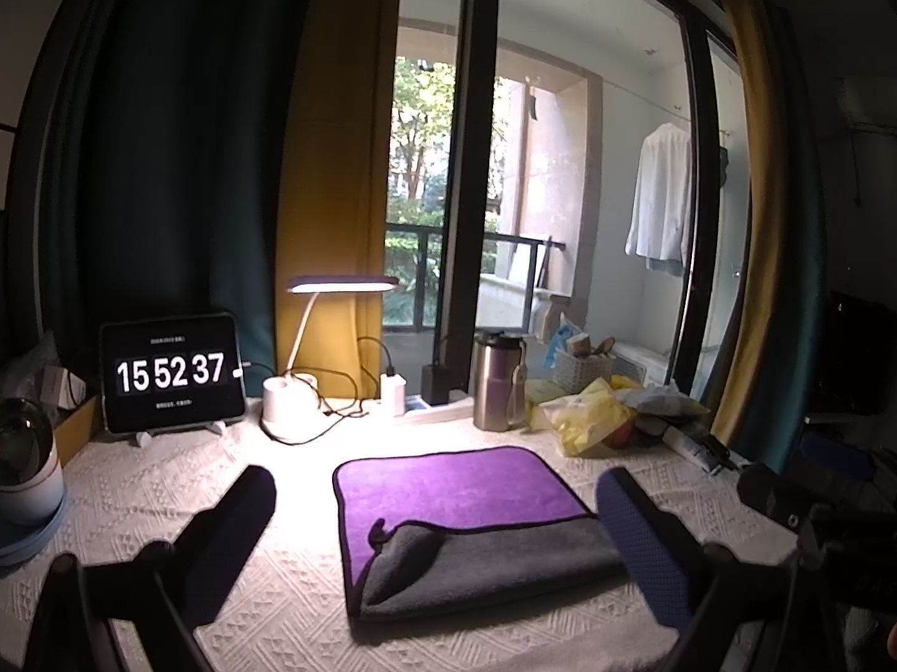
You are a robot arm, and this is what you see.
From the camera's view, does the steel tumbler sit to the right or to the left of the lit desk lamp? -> right
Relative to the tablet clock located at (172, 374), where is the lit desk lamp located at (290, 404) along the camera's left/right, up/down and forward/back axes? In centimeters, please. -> right 18.8, then down 4.7, then forward 6.8
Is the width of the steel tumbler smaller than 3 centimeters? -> no
